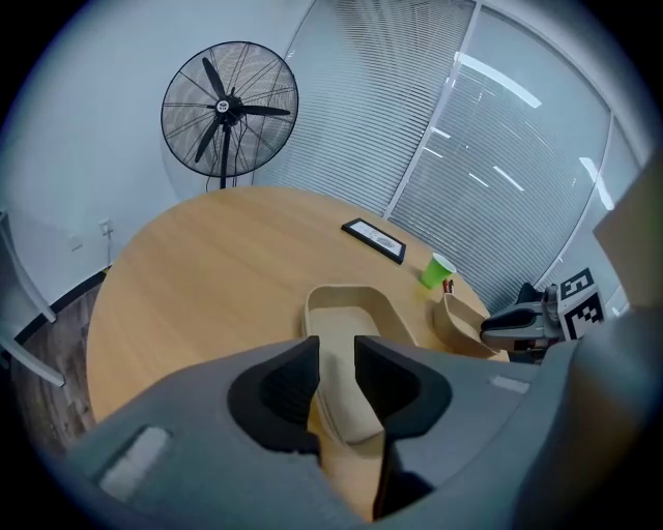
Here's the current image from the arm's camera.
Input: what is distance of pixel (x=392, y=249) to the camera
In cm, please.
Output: 43.5 centimeters.
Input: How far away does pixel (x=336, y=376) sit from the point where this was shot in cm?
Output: 14.3 centimeters.
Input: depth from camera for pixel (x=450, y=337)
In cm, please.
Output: 23.0 centimeters.
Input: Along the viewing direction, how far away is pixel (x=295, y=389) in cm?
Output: 6.8 centimeters.
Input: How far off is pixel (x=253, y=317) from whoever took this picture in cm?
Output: 16.5 centimeters.
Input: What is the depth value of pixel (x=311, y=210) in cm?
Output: 48.1 centimeters.
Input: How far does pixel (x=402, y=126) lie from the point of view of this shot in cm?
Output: 59.0 centimeters.
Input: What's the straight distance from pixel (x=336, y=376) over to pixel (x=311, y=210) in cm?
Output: 44.9 centimeters.
